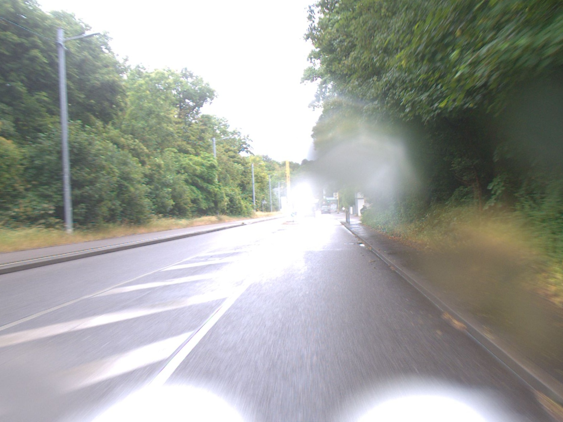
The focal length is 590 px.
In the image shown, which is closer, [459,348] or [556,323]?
[459,348]

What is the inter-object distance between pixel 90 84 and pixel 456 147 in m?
20.9

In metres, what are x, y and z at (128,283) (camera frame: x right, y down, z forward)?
(-3.09, 1.40, 11.96)

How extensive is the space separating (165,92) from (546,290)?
4177cm

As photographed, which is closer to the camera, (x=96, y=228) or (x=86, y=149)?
(x=86, y=149)

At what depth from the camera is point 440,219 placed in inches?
891

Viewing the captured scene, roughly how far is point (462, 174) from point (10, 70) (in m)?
20.7

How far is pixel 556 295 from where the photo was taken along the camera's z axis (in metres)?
8.35

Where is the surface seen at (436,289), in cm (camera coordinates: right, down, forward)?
(272, 131, 1021)

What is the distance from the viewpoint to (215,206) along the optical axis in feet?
196

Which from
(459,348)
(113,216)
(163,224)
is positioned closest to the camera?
(459,348)

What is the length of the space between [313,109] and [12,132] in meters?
31.5

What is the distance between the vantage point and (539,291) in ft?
29.5

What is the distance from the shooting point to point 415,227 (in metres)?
23.6

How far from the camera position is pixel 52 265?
15866mm

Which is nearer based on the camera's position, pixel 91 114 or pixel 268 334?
pixel 268 334

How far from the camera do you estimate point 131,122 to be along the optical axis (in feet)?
166

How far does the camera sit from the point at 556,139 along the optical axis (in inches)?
537

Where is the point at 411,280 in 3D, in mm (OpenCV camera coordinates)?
(2737, 1402, 12293)

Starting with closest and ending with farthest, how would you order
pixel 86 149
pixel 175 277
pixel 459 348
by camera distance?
pixel 459 348 < pixel 175 277 < pixel 86 149

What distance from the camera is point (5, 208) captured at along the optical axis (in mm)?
24451

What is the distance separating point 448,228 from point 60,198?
55.3 feet

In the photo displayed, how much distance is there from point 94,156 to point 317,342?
22.8 metres
